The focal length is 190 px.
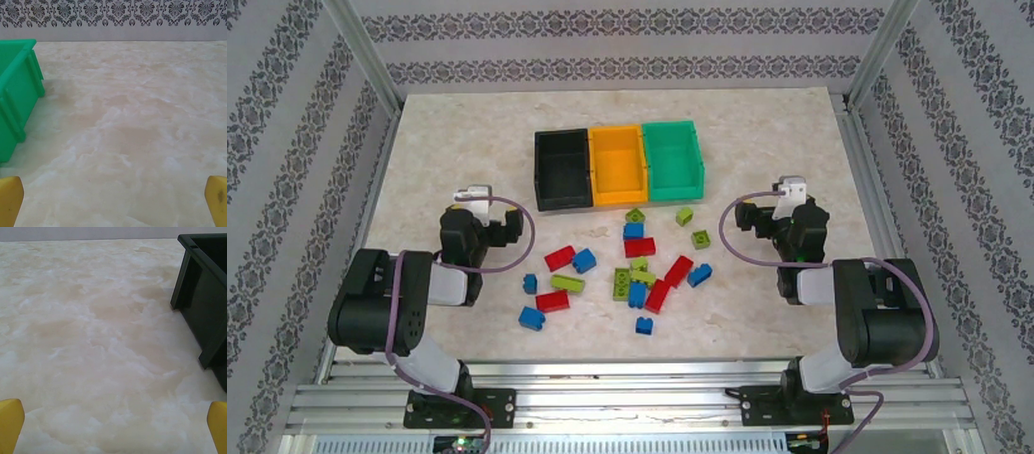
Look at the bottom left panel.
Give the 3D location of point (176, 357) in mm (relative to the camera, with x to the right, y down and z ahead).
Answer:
(65, 18, 192)

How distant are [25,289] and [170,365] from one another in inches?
9.02

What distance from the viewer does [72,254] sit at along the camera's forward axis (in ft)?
1.154

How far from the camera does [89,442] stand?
139 mm

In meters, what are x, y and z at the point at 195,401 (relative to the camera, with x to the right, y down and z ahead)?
(0.072, 0.053, 0.161)

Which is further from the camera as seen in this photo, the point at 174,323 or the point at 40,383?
the point at 174,323

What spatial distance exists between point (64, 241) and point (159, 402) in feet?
1.254

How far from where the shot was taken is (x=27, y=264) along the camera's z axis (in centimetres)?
32.6

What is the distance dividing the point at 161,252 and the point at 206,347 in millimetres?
255

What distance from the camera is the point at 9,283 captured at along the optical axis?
0.938 feet

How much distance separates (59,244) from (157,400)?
14.47 inches

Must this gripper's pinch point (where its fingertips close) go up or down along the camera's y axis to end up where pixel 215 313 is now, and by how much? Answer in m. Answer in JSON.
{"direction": "up", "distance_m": 0.058}

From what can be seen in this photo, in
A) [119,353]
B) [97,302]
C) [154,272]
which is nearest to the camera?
[119,353]

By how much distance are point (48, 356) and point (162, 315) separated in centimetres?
14.5

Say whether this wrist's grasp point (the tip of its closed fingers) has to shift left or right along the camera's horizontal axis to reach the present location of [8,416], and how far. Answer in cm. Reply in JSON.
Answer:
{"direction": "left", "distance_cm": 4.8}

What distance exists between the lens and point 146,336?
0.695 ft

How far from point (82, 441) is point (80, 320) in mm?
137

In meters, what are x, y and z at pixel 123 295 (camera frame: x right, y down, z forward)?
(0.014, -0.064, 0.264)

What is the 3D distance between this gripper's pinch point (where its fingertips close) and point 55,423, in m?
0.079

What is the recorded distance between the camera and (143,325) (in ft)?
0.733

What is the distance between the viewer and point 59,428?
0.146 m

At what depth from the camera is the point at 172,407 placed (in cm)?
15.7

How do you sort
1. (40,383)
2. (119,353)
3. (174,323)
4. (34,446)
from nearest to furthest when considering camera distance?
(34,446) → (40,383) → (119,353) → (174,323)

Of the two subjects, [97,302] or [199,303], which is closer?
[199,303]

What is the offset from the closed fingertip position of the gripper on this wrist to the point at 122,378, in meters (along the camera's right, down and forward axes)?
(0.008, 0.001, 0.082)

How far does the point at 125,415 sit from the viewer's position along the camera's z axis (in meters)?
0.153
